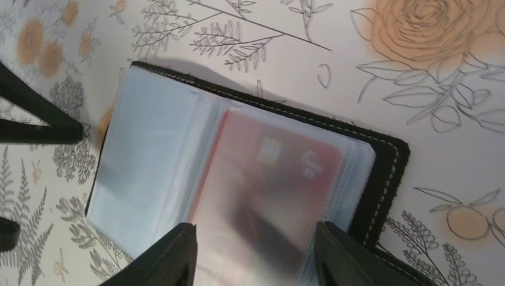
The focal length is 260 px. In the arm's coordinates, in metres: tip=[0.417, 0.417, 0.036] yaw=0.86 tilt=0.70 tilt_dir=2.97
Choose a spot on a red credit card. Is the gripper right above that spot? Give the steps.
Red credit card: pixel (268, 180)
Spot straight below the gripper: (268, 231)
Error right in the picture ≈ 0.000 m
Error up in the picture ≈ 0.021 m
Picture right, in the arm's axes = (cos(yaw), sin(yaw)) = (cos(0.86), sin(0.86)) = (0.652, 0.758)
Picture up, in the arm's axes = (-sin(yaw), cos(yaw)) = (-0.758, 0.652)
Move = error right · picture right + error up · picture up = 0.000 · (0.652, 0.758) + 0.021 · (-0.758, 0.652) = (-0.016, 0.014) m
New position = tip + move = (0.417, 0.417) + (-0.016, 0.014) = (0.401, 0.431) m
Distance to move = √((-0.016)² + 0.014²) = 0.021 m
Lined up (within 0.02 m)? 0.021 ≥ 0.02, so no
